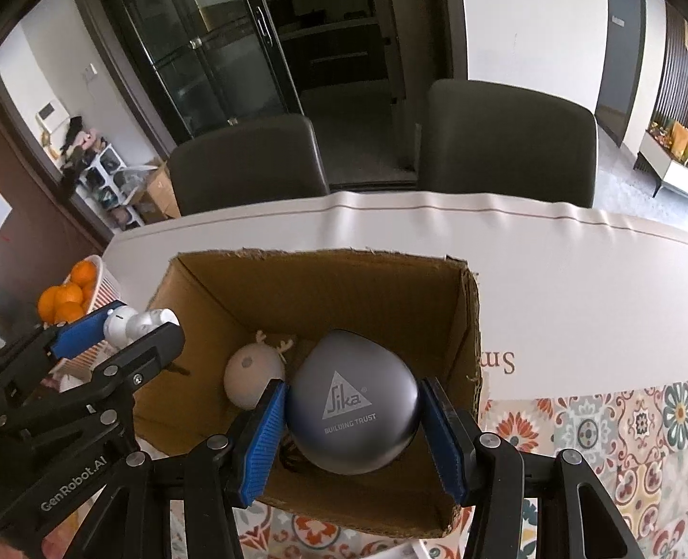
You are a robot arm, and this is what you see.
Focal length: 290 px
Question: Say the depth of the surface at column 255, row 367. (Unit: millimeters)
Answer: Roughly 262 mm.

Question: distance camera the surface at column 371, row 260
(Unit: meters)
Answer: Roughly 0.176 m.

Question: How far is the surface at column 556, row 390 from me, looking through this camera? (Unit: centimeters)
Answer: Roughly 22.8 cm.

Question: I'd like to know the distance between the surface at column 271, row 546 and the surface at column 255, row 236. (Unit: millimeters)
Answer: Roughly 419 mm.

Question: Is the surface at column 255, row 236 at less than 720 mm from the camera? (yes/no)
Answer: Yes.

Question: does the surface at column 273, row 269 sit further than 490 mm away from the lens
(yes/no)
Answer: No.

